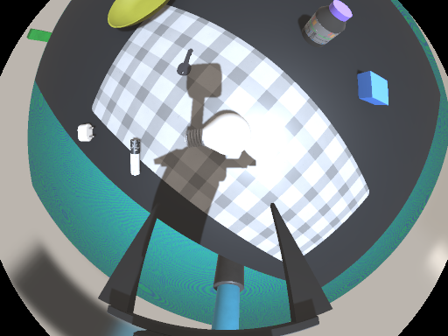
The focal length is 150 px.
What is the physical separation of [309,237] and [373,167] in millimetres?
218

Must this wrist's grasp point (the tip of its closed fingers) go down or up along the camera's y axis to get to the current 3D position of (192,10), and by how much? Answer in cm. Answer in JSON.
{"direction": "up", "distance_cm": 31.0}

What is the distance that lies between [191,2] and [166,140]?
0.898 feet

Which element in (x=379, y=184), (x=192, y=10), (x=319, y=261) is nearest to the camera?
(x=192, y=10)

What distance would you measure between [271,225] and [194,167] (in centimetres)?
18.5

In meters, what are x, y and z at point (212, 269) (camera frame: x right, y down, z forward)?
(-0.135, 1.244, 1.561)

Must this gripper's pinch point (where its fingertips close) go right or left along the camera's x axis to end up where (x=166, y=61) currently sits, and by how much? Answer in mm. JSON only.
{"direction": "left", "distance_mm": 88}

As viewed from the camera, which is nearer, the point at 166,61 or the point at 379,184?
the point at 166,61

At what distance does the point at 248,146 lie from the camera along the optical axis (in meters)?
0.230

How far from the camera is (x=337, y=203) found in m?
0.247

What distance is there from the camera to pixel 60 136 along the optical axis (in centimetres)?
120.3

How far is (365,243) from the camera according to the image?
0.284 m

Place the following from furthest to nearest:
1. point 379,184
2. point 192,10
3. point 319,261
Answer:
point 319,261, point 379,184, point 192,10

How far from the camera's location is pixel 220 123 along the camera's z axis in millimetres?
173

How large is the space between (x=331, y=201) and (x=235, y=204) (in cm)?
19.9

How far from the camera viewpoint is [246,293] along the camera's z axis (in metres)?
1.749

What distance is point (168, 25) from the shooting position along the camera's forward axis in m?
0.170

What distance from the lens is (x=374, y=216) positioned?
0.825ft

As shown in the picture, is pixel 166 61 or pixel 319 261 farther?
pixel 319 261

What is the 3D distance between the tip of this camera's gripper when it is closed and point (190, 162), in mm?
143

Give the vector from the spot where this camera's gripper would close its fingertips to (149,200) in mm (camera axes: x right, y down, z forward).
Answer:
(-146, 36, 163)

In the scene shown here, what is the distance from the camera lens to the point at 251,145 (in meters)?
0.229

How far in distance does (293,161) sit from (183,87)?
0.214m

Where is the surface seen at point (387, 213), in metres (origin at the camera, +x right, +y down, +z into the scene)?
(0.499, 0.140, 0.246)

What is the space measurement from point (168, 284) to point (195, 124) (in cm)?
274.4

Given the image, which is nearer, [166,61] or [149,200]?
[166,61]

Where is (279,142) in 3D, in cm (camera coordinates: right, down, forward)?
(8.7, -4.1, 22.3)
